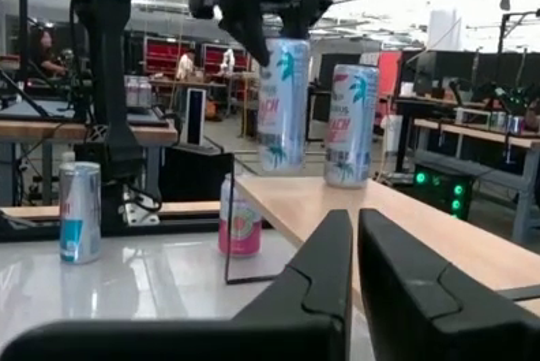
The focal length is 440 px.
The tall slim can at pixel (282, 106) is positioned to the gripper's left.
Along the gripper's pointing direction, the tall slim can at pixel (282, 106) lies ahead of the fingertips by 390 millimetres.
